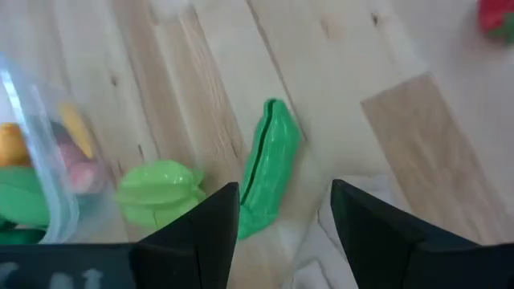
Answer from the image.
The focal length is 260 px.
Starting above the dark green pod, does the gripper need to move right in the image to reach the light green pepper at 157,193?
no
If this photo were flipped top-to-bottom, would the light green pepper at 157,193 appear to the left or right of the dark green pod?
left
